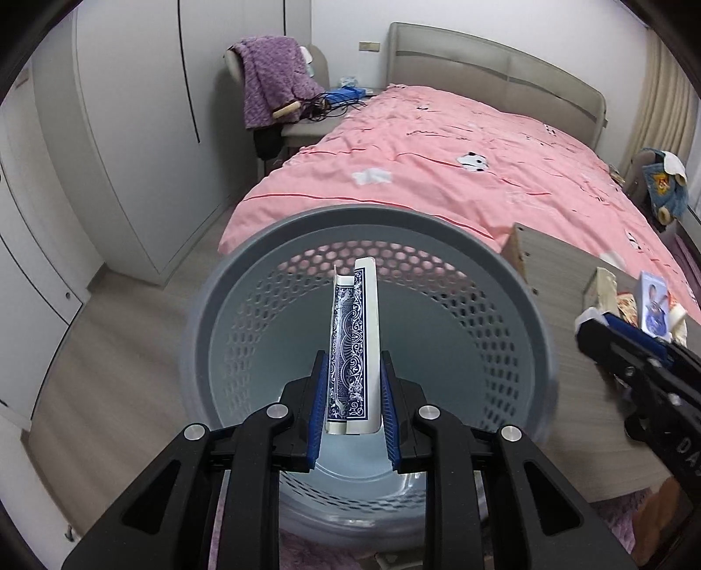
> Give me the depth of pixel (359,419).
10.8 cm.
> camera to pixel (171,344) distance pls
85.3 cm.
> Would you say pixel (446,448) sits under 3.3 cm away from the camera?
No.
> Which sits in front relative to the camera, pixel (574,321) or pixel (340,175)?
Pixel (574,321).
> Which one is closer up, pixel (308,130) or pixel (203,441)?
Pixel (203,441).
